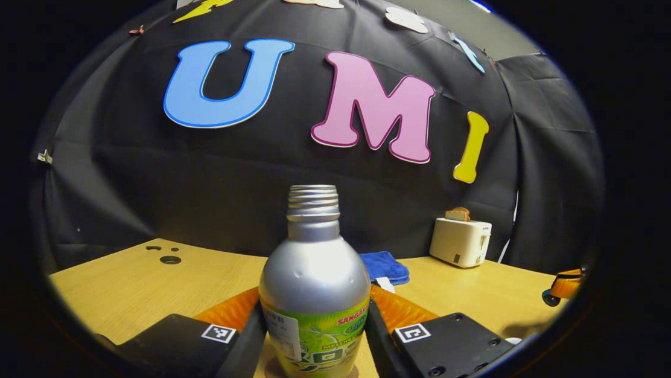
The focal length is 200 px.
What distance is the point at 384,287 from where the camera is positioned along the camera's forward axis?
0.997ft

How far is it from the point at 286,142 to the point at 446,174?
43.6cm

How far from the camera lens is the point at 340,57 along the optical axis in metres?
0.334

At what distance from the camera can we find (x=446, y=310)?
0.701 ft

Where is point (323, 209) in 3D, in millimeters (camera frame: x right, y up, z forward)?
(-6, -11, 92)

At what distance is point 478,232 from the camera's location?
0.396 meters

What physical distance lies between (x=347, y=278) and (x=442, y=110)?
530 millimetres

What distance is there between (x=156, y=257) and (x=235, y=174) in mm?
274

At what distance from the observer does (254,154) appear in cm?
32.9

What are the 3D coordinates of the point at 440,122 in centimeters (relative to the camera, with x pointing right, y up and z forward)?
(28.3, 20.0, 43.1)

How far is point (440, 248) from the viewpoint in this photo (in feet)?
1.645

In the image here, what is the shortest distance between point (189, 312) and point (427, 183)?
56.7cm

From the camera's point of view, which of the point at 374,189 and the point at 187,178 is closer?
the point at 187,178

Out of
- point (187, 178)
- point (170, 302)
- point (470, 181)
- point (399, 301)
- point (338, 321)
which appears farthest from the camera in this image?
point (470, 181)

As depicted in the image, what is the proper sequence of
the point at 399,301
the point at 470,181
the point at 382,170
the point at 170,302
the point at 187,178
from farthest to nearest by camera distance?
the point at 470,181 → the point at 382,170 → the point at 187,178 → the point at 170,302 → the point at 399,301

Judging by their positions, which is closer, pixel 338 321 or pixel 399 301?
pixel 338 321

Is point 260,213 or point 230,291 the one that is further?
point 260,213

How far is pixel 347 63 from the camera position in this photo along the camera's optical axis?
1.111 feet

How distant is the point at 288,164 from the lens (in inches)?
13.92

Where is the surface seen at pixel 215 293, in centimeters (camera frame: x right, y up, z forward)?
(-17.3, -17.7, 20.5)

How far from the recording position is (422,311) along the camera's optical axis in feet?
0.268

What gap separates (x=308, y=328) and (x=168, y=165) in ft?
1.326

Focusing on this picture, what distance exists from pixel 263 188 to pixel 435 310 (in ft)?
1.305
